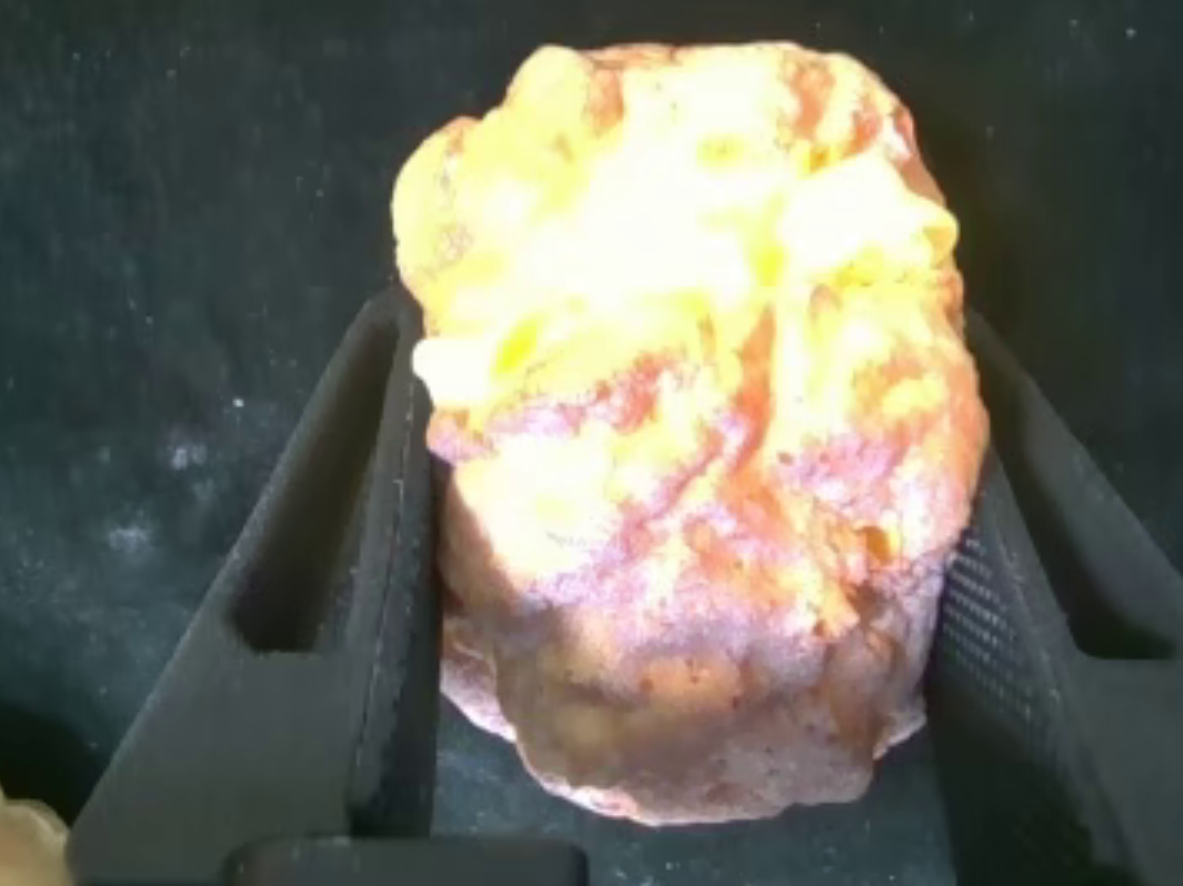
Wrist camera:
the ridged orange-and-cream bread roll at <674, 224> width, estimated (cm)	4.6
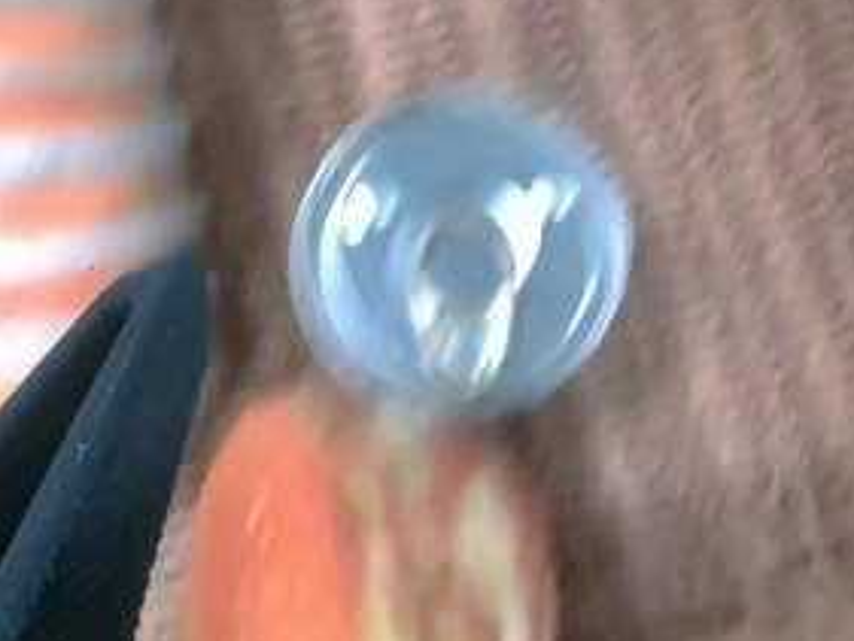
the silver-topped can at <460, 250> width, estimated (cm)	6.5
